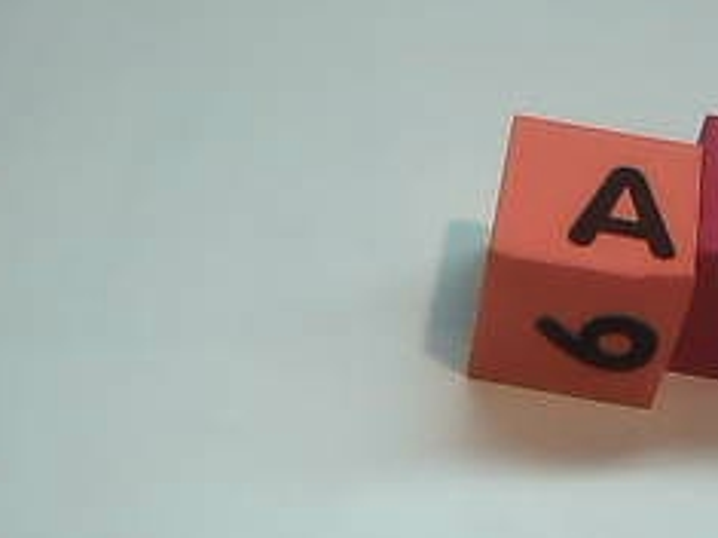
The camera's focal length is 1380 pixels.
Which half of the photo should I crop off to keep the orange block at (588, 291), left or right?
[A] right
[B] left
B
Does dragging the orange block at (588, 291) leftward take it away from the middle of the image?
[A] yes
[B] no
B
